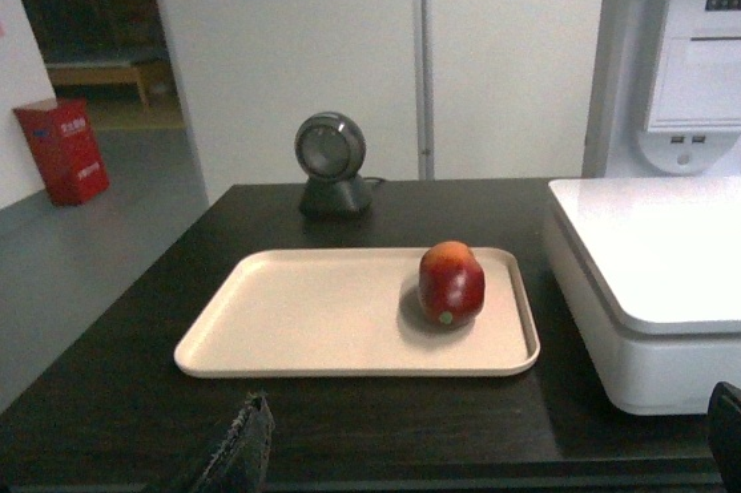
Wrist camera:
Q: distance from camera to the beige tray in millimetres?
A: 490
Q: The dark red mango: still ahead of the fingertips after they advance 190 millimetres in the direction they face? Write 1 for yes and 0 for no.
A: 1
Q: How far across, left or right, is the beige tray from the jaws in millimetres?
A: 129 left
